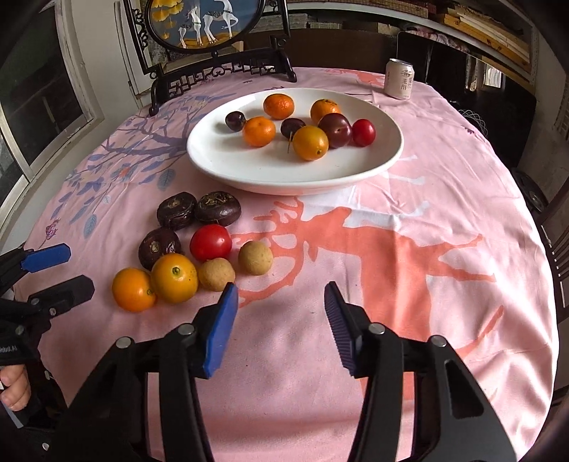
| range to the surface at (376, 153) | 0.22 metres |
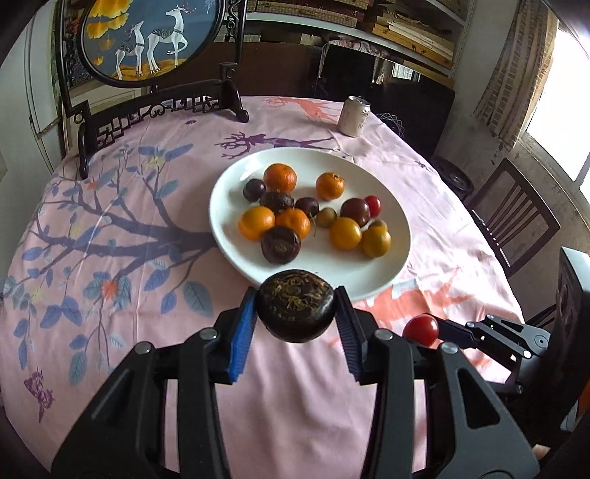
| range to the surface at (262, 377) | 0.17 metres |
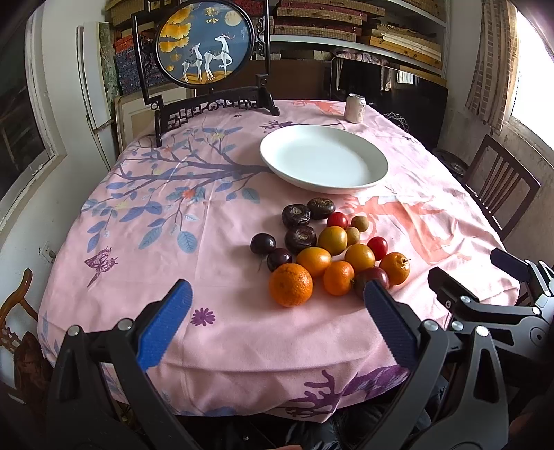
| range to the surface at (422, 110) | 1.15 metres |
